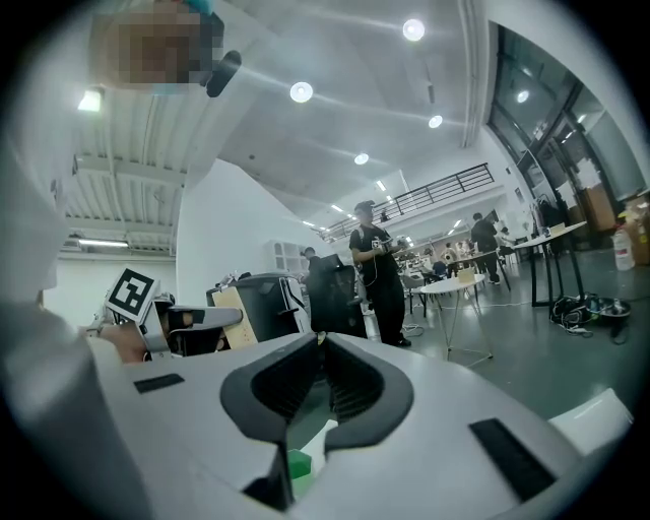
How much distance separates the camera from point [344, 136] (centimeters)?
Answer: 460.1
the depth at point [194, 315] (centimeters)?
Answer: 16.0
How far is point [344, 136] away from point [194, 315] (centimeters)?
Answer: 629.5
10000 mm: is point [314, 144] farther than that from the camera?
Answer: No.
